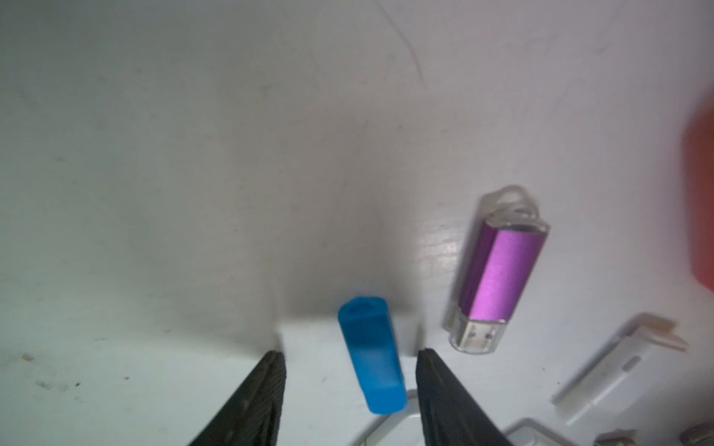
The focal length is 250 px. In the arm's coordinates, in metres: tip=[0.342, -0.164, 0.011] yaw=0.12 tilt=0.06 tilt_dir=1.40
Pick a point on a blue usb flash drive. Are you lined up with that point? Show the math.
Blue usb flash drive: pixel (370, 355)
Where the gripper would land: (354, 362)
Offset right in the image ≈ 0.006 m
Offset up in the image ≈ 0.006 m
Image right, in the arm's axes = (cos(yaw), sin(yaw)) = (cos(0.12), sin(0.12)) = (0.993, 0.120)
Image up, in the arm's axes = (-sin(yaw), cos(yaw)) = (-0.120, 0.993)
Move = offset right × image right + offset up × image up = 0.006 × (0.993, 0.120) + 0.006 × (-0.120, 0.993) = (0.005, 0.007) m
New position = tip + move = (0.342, -0.164) + (0.005, 0.007) = (0.347, -0.157) m
Distance to move = √(0.005² + 0.007²) = 0.009 m
Lined up (within 0.02 m)? 0.009 < 0.02, so yes
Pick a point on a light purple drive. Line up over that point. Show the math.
Light purple drive: pixel (499, 270)
Where the gripper would land: (354, 362)
Offset right in the image ≈ 0.043 m
Offset up in the image ≈ 0.042 m
Image right, in the arm's axes = (cos(yaw), sin(yaw)) = (cos(0.12), sin(0.12)) = (0.993, 0.120)
Image up, in the arm's axes = (-sin(yaw), cos(yaw)) = (-0.120, 0.993)
Move = offset right × image right + offset up × image up = 0.043 × (0.993, 0.120) + 0.042 × (-0.120, 0.993) = (0.038, 0.047) m
New position = tip + move = (0.342, -0.164) + (0.038, 0.047) = (0.380, -0.117) m
Distance to move = √(0.038² + 0.047²) = 0.060 m
Lined up before moving (within 0.02 m)? 0.060 ≥ 0.02, so no
